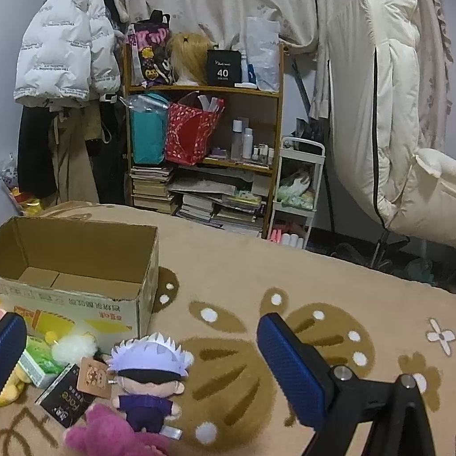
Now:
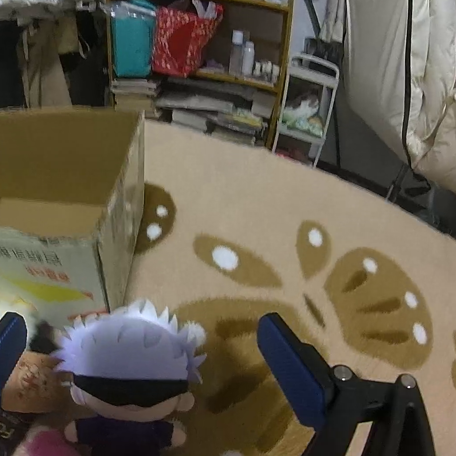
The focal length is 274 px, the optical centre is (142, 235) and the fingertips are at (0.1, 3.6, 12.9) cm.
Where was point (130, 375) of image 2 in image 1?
[150, 367]
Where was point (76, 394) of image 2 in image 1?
[119, 381]
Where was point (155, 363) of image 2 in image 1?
[162, 362]
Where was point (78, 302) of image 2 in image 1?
[123, 333]
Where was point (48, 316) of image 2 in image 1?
[102, 343]
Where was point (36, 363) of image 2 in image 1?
[96, 366]
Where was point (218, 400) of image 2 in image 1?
[199, 393]
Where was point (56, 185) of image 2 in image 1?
[101, 268]
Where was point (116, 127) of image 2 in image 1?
[143, 235]
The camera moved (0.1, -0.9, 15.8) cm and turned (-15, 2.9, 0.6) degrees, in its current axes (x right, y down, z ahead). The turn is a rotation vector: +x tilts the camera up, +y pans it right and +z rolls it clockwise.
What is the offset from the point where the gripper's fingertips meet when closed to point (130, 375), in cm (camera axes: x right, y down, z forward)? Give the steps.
Match in image 1: (150, 367)
Lens distortion: large, but it mostly cancels out here
Corrected for the turn = (150, 367) rotated by (15, -2.9, -0.6) degrees = (137, 287)
Disparity in y = 287 - 375 = -88 px
Pixels from centre = 287 - 235 = 52 px
Depth = (focal length * move down - pixels from centre * move ahead) / disparity = (274 * (-0.9) - 52 * 15.8) / (-88) = (-246.6 - 821.6) / (-88) = -1068.2 / (-88) = 12.1 cm
Right of the camera: about -0.6 cm
Down from the camera: about 6.8 cm
Offset = (right, down, depth) - fingertips = (-0.6, 6.8, 12.1) - (0.1, 3.6, 12.9) = (-0.7, 3.2, -0.8) cm
If I closed now, would that point be between the fingertips? no
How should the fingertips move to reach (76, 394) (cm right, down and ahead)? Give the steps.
Match in image 1: (119, 381)
Lens distortion: large, but it mostly cancels out here
Corrected for the turn = (119, 381) rotated by (15, -2.9, -0.6) degrees = (109, 299)
Disparity in y = 299 - 394 = -95 px
Pixels from centre = 299 - 235 = 64 px
Depth = (focal length * move down - pixels from centre * move ahead) / disparity = (274 * (-0.9) - 64 * 15.8) / (-95) = (-246.6 - 1011.2) / (-95) = -1257.8 / (-95) = 13.2 cm
Right of the camera: about -3.7 cm
Down from the camera: about 8.9 cm
Offset = (right, down, depth) - fingertips = (-3.7, 8.9, 13.2) - (0.1, 3.6, 12.9) = (-3.8, 5.3, 0.3) cm
If I closed now, would that point be between the fingertips? no
